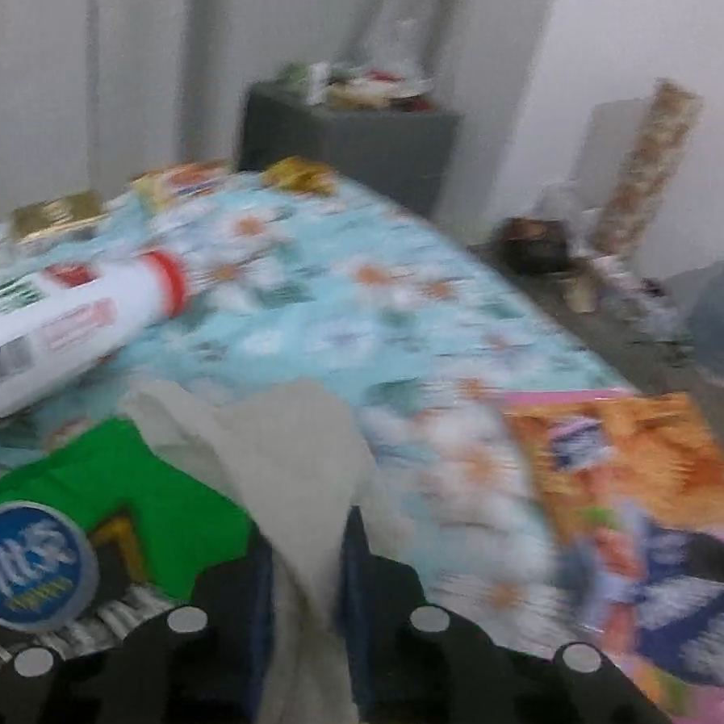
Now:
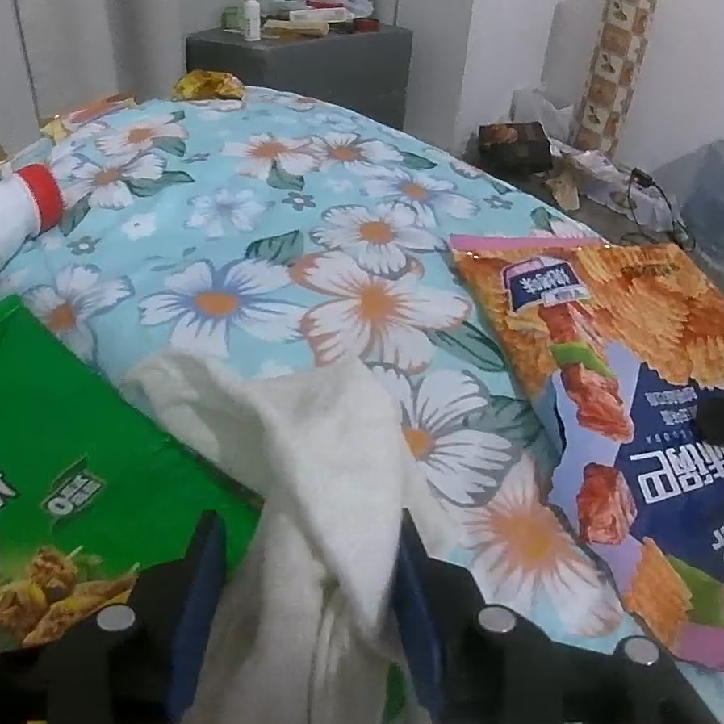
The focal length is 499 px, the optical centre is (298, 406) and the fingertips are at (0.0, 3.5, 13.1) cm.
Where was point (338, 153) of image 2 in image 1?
[433, 290]
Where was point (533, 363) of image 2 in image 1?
[571, 523]
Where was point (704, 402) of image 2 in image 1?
[693, 545]
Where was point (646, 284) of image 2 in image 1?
[659, 435]
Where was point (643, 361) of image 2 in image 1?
[652, 513]
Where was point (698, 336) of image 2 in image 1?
[695, 484]
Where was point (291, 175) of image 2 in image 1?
[400, 312]
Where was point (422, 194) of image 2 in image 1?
[505, 349]
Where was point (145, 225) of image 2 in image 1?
[271, 342]
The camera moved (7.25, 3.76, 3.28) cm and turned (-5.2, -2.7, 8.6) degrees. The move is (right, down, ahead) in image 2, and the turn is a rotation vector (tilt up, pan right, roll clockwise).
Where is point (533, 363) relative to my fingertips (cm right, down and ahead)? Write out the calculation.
Same point in image 1: (571, 523)
Lens distortion: too large to triangulate
Estimated depth ≈ 17.3 cm
Right of the camera ≈ 8.9 cm
Down from the camera ≈ -1.6 cm
Offset = (right, down, depth) − fingertips = (8.9, -1.6, 17.3) − (0.0, 3.5, 13.1) = (8.9, -5.1, 4.2) cm
Would the fingertips close on that exact spot? no
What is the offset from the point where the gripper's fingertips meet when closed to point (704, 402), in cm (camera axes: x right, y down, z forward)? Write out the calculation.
Same point in image 1: (693, 545)
Lens distortion: too large to triangulate
Estimated depth ≈ 15.3 cm
Right of the camera ≈ 16.6 cm
Down from the camera ≈ -0.2 cm
Offset = (right, down, depth) − fingertips = (16.6, -0.2, 15.3) − (0.0, 3.5, 13.1) = (16.6, -3.7, 2.2) cm
Would the fingertips close on that exact spot? no
